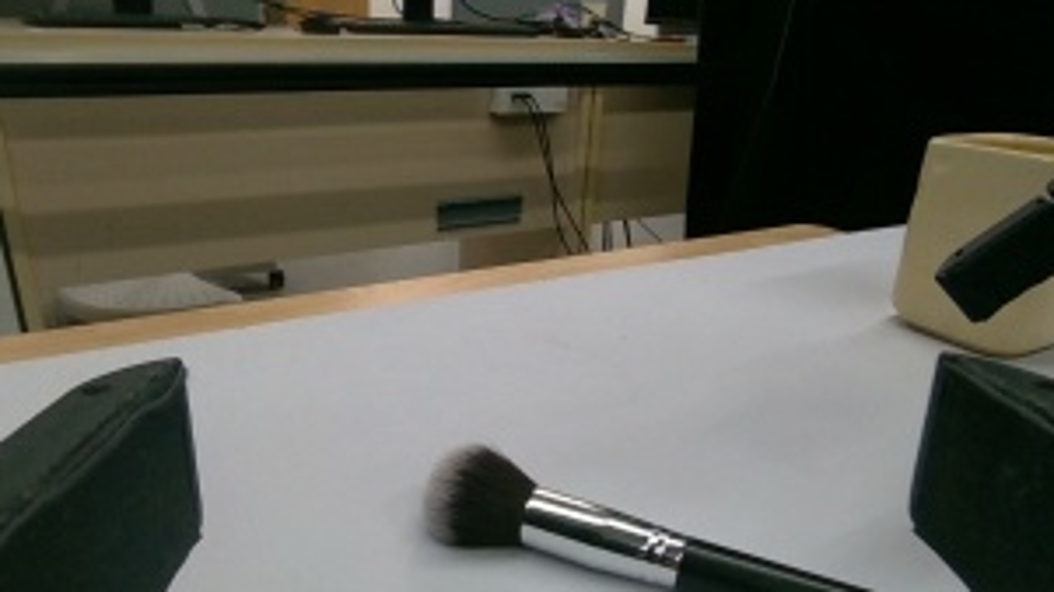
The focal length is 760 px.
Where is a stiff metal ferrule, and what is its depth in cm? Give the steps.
Pixel: (572, 527)
Opposite edges: (528, 514), (677, 563)
Size in the image = √((677 - 528)² + (563 - 514)²) = 157 px
Actual size ≈ 4.9 cm
Depth = focal length × actual size / size in the image = 760 × 4.9 / 157 = 23.7 cm
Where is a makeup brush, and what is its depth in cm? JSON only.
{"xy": [491, 509], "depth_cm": 25.0}
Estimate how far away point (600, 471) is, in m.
0.301
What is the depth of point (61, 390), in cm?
35.0
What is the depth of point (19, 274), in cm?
126.4
